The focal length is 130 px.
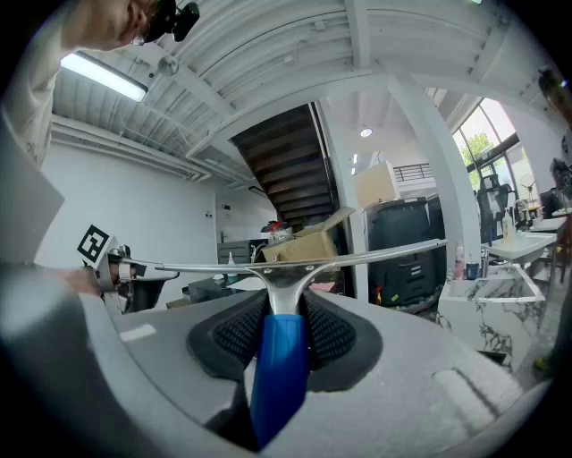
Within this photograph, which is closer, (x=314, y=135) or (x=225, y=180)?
(x=314, y=135)

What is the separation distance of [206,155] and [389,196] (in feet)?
10.765

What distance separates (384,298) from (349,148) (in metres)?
6.083

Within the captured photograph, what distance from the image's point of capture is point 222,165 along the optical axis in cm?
236.3

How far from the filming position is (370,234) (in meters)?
1.115

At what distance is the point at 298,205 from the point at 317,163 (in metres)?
1.041

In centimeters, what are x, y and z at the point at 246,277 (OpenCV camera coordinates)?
(-31.3, 40.0, 100.9)

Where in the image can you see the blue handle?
(279, 367)

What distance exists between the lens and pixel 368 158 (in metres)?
5.087

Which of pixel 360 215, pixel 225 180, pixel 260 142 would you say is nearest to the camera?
pixel 360 215

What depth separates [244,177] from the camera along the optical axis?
300.2 centimetres

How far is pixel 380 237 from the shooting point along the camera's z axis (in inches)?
40.07

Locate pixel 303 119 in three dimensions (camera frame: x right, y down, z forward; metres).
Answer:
(0.236, -1.447, 1.530)

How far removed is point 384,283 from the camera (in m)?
0.950

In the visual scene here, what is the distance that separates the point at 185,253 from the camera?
2.246 m

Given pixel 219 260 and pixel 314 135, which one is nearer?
pixel 219 260

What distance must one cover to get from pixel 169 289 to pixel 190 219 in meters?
1.410

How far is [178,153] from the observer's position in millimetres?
1917
